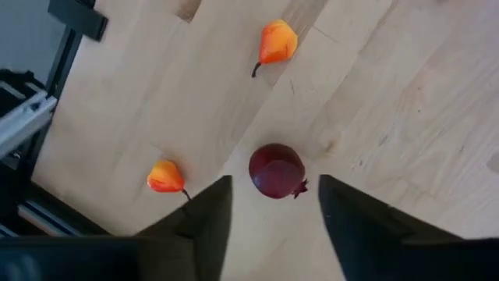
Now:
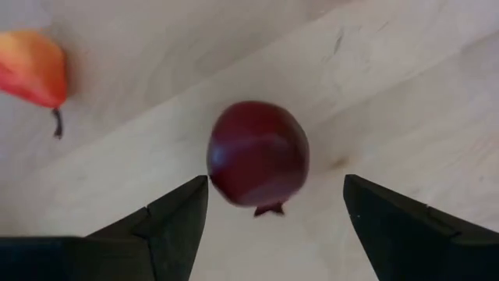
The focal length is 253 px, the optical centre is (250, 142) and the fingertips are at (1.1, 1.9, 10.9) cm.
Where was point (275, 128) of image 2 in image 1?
[273, 157]
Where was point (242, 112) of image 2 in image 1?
[257, 156]
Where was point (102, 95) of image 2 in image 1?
[198, 172]
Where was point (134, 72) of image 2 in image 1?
[206, 153]
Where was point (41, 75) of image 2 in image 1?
[173, 177]
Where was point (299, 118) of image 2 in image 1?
[295, 133]
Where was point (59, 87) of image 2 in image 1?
[180, 179]
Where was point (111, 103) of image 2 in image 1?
[203, 174]
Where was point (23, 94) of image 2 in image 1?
[171, 189]
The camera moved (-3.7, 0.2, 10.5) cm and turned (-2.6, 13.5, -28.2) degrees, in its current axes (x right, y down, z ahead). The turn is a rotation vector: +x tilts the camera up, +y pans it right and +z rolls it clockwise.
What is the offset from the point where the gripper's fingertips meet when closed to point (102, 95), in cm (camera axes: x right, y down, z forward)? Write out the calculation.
Same point in image 1: (198, 172)
Lens distortion: small
Without the rotation = (198, 172) rotated by (2.6, -13.5, 28.2) degrees = (128, 117)
Parallax in x = 128 - 102 = 26 px
Pixels from centre = 128 - 250 = -122 px
Depth = (focal length * move right - pixels from centre * move ahead) / parallax = (253 * (-3.7) - (-122) * 10.5) / 26 = (-936.1 - (-1281)) / 26 = 344.9 / 26 = 13.3 cm
Right of the camera = (x - centre x) * depth / focal length = (102 - 250) * 13.3 / 253 = -7.8 cm
Down from the camera = (y - centre y) * depth / focal length = (95 - 142) * 13.3 / 253 = -2.5 cm
Offset = (right, down, depth) - fingertips = (-7.8, -2.5, 13.3) - (1.1, 1.9, 10.9) = (-8.9, -4.4, 2.4) cm
Between the fingers? no
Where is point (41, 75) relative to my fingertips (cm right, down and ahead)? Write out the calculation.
Same point in image 1: (173, 177)
Lens distortion: small
Without the rotation = (173, 177) rotated by (2.6, -13.5, 28.2) degrees = (98, 109)
Parallax in x = 98 - 41 = 57 px
Pixels from centre = 98 - 250 = -152 px
Depth = (focal length * move right - pixels from centre * move ahead) / parallax = (253 * (-3.7) - (-152) * 10.5) / 57 = (-936.1 - (-1596)) / 57 = 659.9 / 57 = 11.6 cm
Right of the camera = (x - centre x) * depth / focal length = (41 - 250) * 11.6 / 253 = -9.6 cm
Down from the camera = (y - centre y) * depth / focal length = (75 - 142) * 11.6 / 253 = -3.1 cm
Offset = (right, down, depth) - fingertips = (-9.6, -3.1, 11.6) - (1.1, 1.9, 10.9) = (-10.7, -5.0, 0.7) cm
Between the fingers? no
